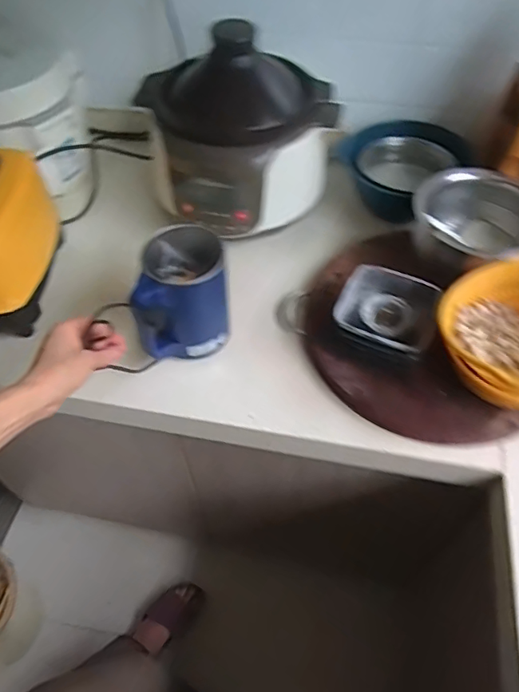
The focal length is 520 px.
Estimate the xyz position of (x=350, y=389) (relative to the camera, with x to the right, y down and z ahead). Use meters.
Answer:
(0.113, 0.054, 0.652)

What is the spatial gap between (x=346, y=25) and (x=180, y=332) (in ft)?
1.858

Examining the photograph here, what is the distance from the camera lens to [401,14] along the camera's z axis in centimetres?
79.4

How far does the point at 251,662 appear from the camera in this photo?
127.5 centimetres

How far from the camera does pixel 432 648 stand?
1.129 meters

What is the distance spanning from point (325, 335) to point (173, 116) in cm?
38.0

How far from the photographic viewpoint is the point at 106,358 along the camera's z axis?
21.33 inches

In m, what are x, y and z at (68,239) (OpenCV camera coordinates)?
(-0.311, -0.175, 0.844)

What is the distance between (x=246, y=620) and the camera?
4.285 ft

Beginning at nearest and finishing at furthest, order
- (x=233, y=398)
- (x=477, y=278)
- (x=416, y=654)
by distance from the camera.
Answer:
(x=477, y=278) → (x=233, y=398) → (x=416, y=654)

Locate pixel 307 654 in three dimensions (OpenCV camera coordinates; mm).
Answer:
(115, 736, 1254)

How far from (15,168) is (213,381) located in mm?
387

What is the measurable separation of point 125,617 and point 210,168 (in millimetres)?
1059

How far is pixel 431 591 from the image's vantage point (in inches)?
45.82

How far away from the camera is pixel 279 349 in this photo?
2.469 feet

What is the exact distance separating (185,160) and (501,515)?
62.0 cm

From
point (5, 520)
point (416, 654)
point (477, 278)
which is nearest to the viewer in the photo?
point (477, 278)

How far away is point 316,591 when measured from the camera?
4.226ft

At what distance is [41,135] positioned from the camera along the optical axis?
0.815 metres

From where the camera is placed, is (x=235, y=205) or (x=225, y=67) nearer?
(x=225, y=67)

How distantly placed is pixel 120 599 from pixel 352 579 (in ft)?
1.846

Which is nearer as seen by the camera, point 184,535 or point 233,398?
point 233,398

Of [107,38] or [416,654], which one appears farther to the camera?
[416,654]
